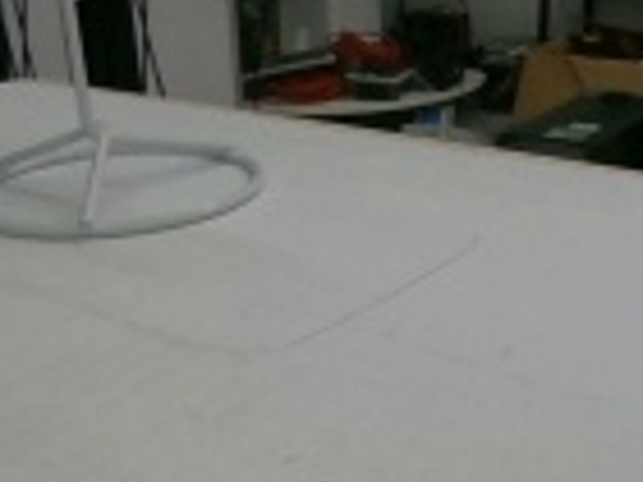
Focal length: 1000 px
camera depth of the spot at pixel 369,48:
11 ft.
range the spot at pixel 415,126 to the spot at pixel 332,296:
10 ft.
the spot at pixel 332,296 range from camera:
1 ft.
